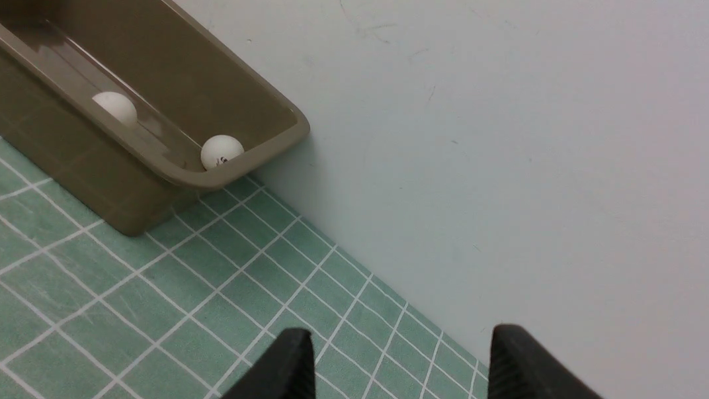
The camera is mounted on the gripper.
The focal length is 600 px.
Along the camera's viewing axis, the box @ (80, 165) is 42.9cm out.
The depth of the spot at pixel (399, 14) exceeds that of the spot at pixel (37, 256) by 13.0cm.
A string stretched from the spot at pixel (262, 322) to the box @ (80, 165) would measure 17.1cm.
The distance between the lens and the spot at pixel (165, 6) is 57.4cm.
